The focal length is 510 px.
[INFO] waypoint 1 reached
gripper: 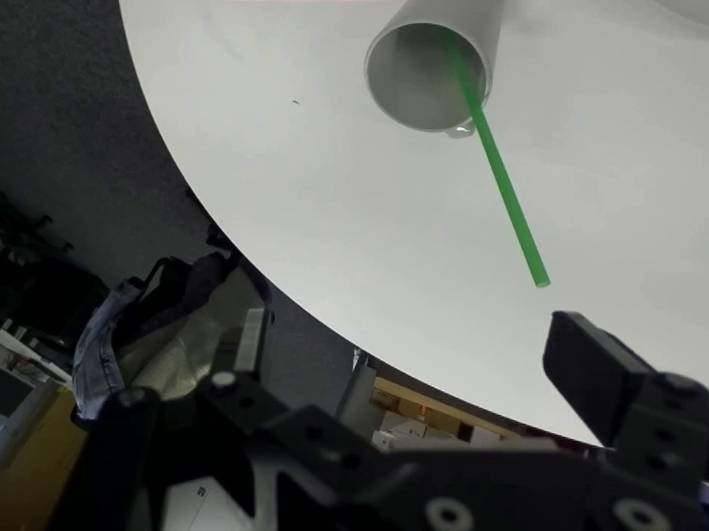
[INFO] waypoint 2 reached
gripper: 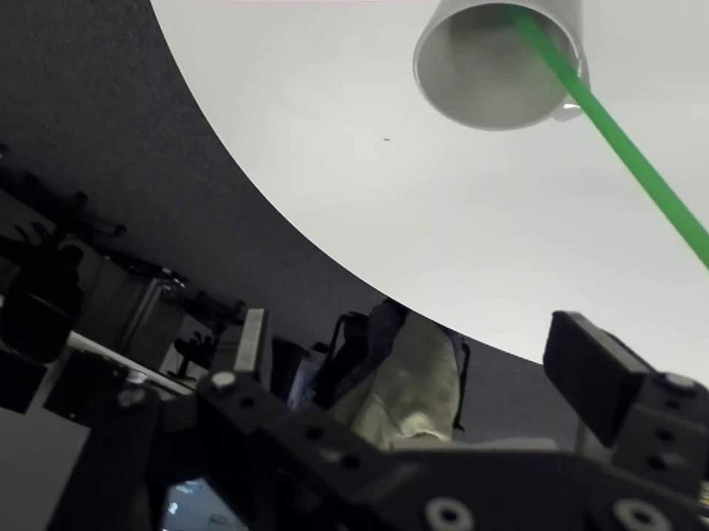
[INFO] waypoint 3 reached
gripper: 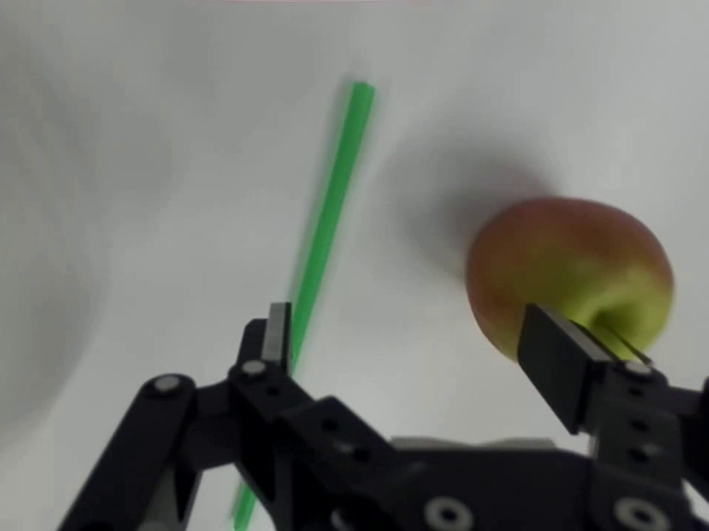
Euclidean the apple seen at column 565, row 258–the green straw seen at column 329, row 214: 0.09 m
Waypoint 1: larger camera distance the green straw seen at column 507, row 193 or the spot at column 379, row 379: the spot at column 379, row 379
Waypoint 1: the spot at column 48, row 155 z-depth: 2.73 m
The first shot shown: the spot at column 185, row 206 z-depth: 2.62 m
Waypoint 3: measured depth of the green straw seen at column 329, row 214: 0.21 m
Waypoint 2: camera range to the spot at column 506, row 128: 0.32 m
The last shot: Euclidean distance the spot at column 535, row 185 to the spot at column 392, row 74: 0.08 m
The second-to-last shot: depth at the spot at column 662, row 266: 0.58 m
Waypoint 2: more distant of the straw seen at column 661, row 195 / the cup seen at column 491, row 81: the cup
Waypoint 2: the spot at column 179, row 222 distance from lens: 3.03 m
